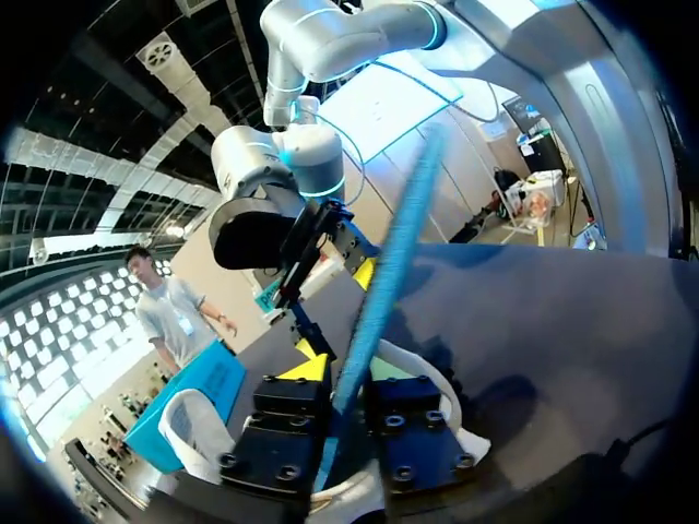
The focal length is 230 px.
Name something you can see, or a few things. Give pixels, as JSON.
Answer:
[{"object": "insole", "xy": [388, 278]}]

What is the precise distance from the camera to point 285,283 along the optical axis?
22.9 centimetres

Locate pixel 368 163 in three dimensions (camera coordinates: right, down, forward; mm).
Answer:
(188, -949, 1947)

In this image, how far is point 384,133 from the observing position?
1.569 metres

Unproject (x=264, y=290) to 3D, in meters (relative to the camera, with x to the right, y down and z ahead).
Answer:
(-0.634, 0.179, 1.682)

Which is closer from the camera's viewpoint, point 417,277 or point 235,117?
point 417,277

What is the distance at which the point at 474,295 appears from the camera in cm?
27.3

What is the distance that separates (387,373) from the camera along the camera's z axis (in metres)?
0.091

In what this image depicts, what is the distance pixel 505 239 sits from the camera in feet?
5.463

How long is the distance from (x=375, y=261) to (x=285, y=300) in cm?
11.8

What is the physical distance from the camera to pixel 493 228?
77.68 inches

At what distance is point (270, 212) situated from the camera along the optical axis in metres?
0.188

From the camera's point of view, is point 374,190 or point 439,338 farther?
point 374,190

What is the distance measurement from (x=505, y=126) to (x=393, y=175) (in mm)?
1500

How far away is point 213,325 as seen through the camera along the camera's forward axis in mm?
2376

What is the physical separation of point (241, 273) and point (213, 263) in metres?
0.374

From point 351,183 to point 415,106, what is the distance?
90.9 cm

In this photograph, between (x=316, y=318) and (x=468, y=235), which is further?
(x=468, y=235)
